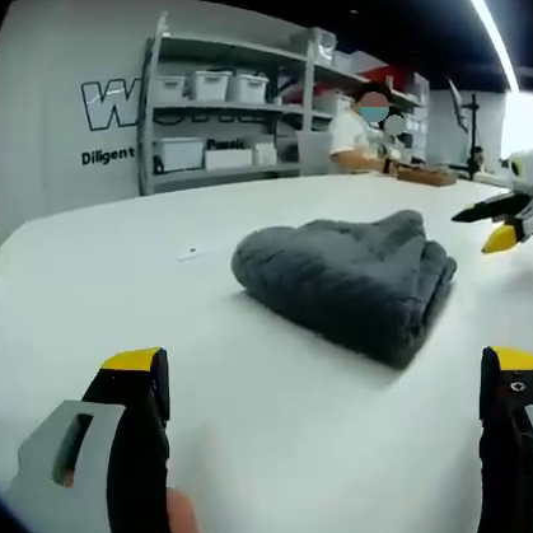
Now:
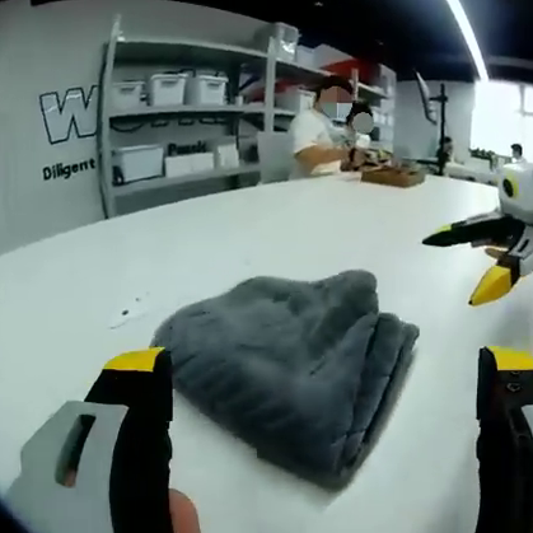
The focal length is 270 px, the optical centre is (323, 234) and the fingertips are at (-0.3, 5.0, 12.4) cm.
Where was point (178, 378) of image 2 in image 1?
[259, 275]
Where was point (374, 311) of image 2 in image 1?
[423, 235]
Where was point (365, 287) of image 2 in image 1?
[415, 219]
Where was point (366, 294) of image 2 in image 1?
[416, 223]
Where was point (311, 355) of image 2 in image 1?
[375, 259]
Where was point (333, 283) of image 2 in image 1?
[390, 219]
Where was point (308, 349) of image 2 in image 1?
[372, 257]
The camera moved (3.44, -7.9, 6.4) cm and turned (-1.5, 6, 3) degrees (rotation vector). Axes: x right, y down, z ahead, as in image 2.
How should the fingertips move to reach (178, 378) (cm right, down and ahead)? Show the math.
Same point in image 1: (259, 275)
Lens distortion: too large to triangulate
Depth ≈ 16.9 cm
Right of the camera ≈ -11.5 cm
Down from the camera ≈ 11.5 cm
From the fingertips = (right, down, depth) − fingertips = (-11.5, 11.5, 16.9) − (-0.3, 5.0, 12.4) = (-11.2, 6.5, 4.5) cm
Would closing now pinch that exact spot? no
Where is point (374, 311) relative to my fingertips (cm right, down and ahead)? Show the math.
Same point in image 1: (423, 235)
Lens distortion: small
Without the rotation = (423, 235) rotated by (1.5, -6, -3) degrees = (392, 224)
Shift in y = 224 − 311 = -87 px
Pixels from centre = 224 − 234 = -10 px
Depth = (focal length × move down − pixels from centre × move ahead) / shift = (270 × (-7.9) − (-10) × 6.4) / (-87) = (-2133 − (-64)) / (-87) = -2069 / (-87) = 23.8 cm
Right of the camera ≈ 4.7 cm
Down from the camera ≈ 7.1 cm
From the fingertips = (right, down, depth) − fingertips = (4.7, 7.1, 23.8) − (-0.3, 5.0, 12.4) = (5.0, 2.1, 11.4) cm
Would closing now pinch that exact spot? no
